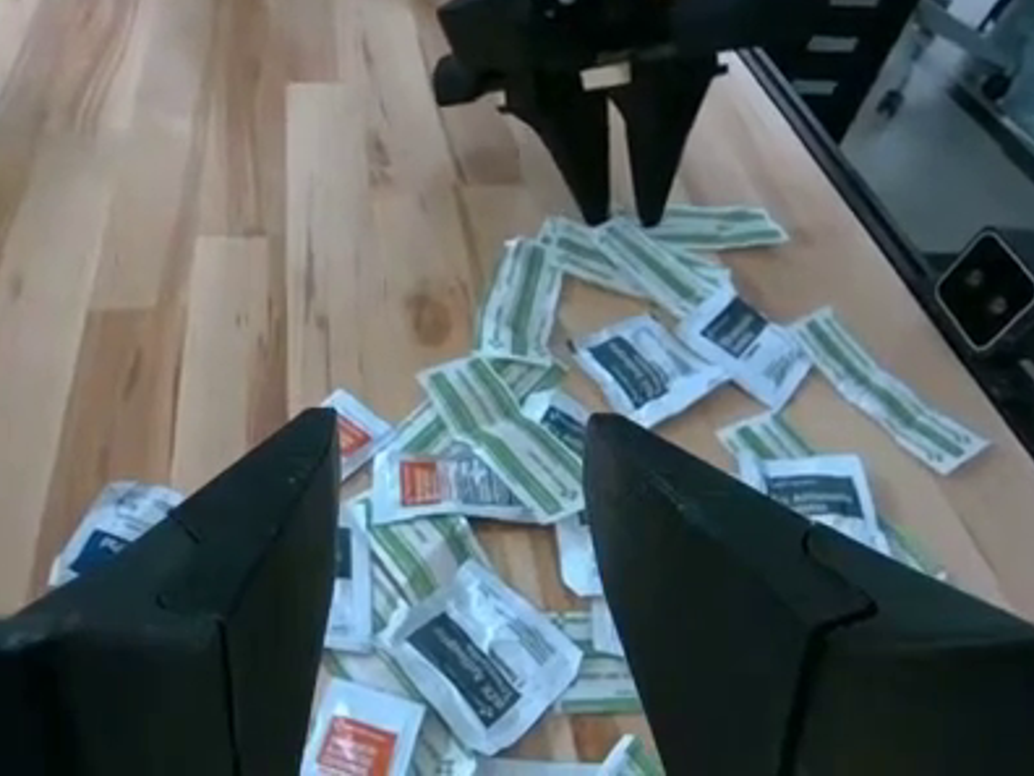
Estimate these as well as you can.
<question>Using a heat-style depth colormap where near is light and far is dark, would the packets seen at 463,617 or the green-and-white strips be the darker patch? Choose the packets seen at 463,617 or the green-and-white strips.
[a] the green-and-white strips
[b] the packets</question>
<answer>a</answer>
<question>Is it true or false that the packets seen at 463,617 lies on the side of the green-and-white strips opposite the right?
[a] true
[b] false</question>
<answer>a</answer>
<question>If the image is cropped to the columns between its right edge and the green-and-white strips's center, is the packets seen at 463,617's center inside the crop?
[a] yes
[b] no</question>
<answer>b</answer>
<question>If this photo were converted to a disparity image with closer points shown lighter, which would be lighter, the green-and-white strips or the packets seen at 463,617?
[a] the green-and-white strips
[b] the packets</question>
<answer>b</answer>
